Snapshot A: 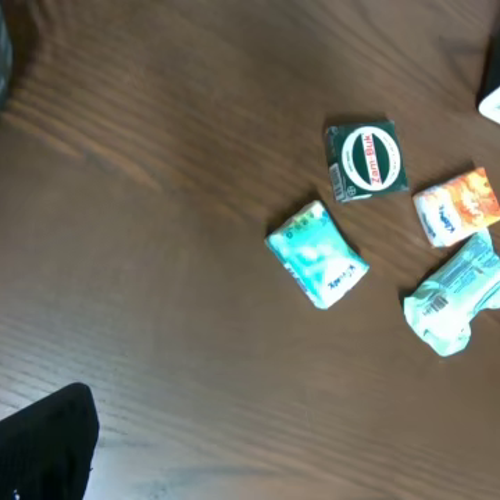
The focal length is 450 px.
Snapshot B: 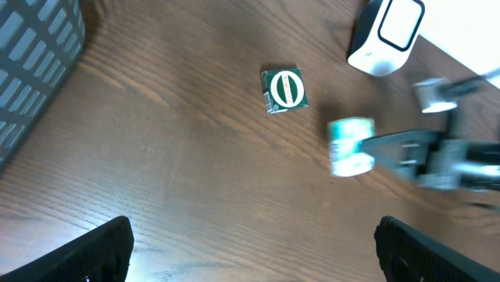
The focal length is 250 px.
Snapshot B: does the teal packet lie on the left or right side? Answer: right
